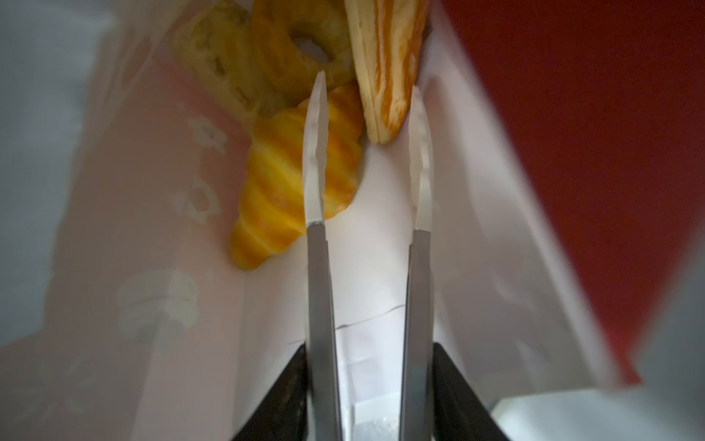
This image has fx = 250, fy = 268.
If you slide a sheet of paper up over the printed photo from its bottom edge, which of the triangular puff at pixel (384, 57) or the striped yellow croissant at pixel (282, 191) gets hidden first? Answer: the striped yellow croissant
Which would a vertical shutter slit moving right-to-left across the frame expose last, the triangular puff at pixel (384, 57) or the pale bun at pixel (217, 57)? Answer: the pale bun
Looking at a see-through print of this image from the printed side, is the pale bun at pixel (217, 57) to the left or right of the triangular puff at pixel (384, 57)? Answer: left
